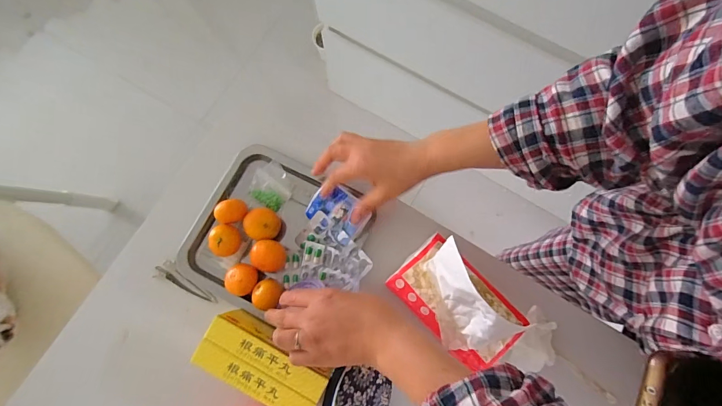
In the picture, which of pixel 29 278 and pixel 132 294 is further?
pixel 29 278

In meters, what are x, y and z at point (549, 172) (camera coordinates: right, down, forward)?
(0.189, -0.031, 0.376)

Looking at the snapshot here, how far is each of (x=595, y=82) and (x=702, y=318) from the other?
22.5 cm

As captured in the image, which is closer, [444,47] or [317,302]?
[317,302]

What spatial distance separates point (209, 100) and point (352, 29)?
82.0 cm

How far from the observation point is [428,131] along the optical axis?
1.228 m

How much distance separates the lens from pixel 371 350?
1.121ft

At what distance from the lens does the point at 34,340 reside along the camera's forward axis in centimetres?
69.4

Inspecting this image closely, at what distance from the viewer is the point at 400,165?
412 millimetres

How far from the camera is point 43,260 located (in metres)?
0.766

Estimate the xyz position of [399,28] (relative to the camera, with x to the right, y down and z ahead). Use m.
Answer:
(0.096, -0.433, 0.929)

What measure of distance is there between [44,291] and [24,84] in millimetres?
1207

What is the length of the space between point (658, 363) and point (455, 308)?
212 millimetres

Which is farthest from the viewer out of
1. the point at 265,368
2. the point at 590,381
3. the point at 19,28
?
the point at 19,28

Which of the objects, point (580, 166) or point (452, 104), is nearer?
point (580, 166)

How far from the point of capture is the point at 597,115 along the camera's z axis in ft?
1.085

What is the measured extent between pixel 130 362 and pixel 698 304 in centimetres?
61.0

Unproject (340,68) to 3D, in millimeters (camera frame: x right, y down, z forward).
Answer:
(-68, -448, 1242)

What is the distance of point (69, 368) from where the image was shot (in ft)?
1.532

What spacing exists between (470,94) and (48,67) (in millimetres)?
1646

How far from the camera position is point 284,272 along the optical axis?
49.0 cm

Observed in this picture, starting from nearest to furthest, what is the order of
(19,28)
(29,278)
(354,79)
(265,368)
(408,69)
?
(265,368) < (29,278) < (408,69) < (354,79) < (19,28)

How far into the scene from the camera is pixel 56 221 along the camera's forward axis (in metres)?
1.108
